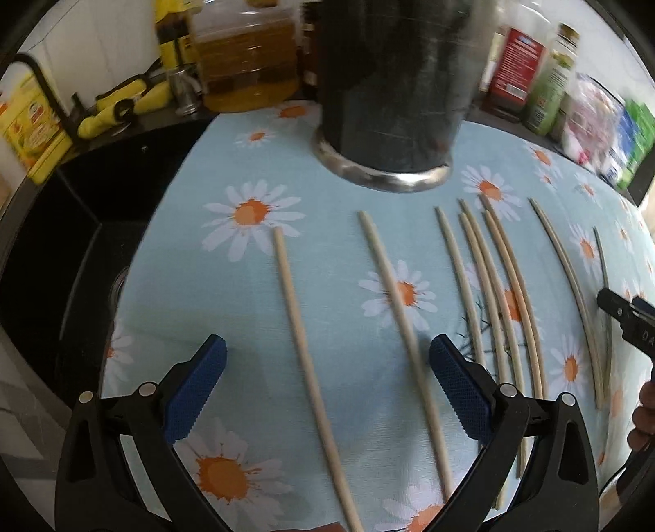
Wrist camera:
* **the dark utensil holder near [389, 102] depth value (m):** 0.11
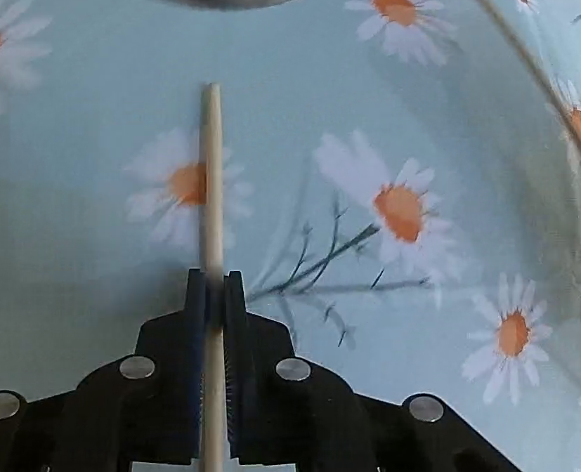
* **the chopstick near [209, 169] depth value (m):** 0.14
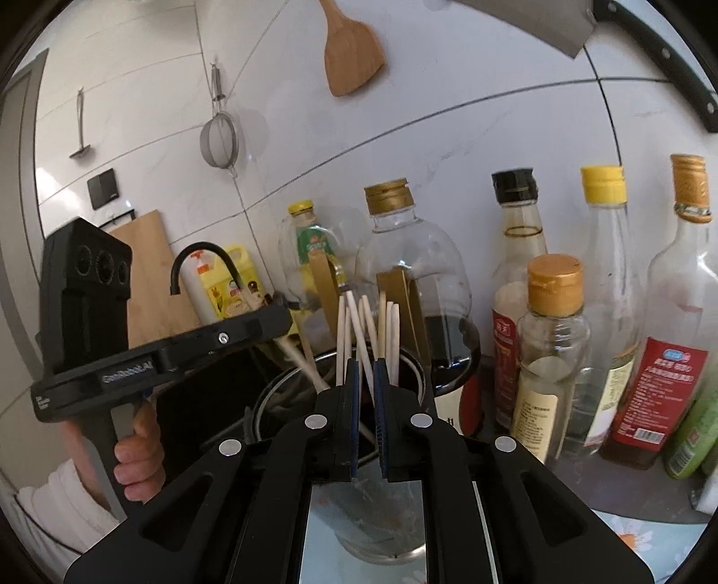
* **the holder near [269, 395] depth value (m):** 0.16
